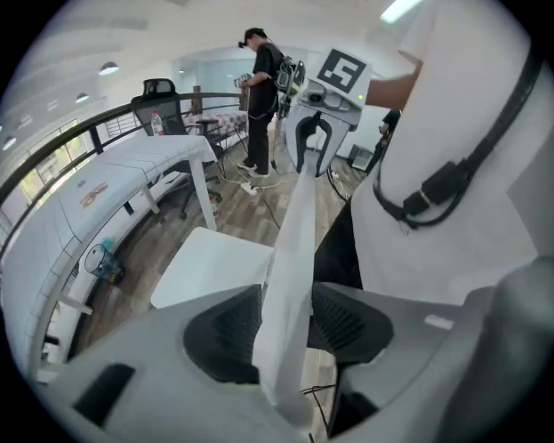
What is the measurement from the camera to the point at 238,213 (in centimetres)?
131.3

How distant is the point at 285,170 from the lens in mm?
2086

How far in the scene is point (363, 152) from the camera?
2.449 metres

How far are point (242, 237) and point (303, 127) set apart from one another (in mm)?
1036

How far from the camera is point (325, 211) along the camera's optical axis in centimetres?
153.3

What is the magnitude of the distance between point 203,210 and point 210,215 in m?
0.074

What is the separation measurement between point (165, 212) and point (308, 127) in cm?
154.4

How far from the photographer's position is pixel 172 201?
128.1cm

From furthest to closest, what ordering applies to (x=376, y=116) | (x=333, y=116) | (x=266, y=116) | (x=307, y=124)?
1. (x=376, y=116)
2. (x=266, y=116)
3. (x=307, y=124)
4. (x=333, y=116)

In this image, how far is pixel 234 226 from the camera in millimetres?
1195

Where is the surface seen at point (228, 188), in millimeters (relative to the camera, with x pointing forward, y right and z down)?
(1560, -594, -404)

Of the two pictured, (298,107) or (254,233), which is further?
(254,233)

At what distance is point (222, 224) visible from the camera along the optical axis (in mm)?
1187

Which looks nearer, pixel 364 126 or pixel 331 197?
pixel 331 197

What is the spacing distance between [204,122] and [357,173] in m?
2.919

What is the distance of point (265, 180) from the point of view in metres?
1.794

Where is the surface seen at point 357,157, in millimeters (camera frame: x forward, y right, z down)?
(2552, 1798, -1430)

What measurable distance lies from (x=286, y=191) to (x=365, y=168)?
2331mm

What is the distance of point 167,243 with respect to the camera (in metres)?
0.964

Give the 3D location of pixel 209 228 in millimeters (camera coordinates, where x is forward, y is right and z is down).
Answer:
(1053, -560, 56)

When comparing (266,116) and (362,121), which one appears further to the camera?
(362,121)

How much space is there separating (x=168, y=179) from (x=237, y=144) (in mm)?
1950

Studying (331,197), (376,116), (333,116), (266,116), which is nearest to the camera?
(333,116)
